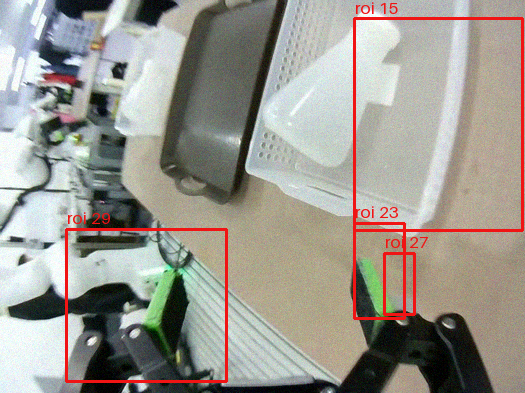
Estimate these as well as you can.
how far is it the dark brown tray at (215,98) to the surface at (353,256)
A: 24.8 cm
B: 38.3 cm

B

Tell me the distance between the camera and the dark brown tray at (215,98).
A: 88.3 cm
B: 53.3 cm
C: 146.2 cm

B

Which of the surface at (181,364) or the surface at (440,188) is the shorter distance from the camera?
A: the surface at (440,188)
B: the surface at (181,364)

A

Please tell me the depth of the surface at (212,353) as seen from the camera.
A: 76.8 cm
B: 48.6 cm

A

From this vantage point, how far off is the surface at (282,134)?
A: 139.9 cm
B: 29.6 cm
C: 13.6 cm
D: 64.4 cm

B

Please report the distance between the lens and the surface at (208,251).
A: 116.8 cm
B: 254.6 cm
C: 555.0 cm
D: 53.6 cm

D

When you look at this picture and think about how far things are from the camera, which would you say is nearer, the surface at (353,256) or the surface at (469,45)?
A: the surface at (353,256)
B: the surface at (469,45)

B

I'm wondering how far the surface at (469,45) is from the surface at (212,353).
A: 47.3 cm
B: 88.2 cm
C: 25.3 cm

B

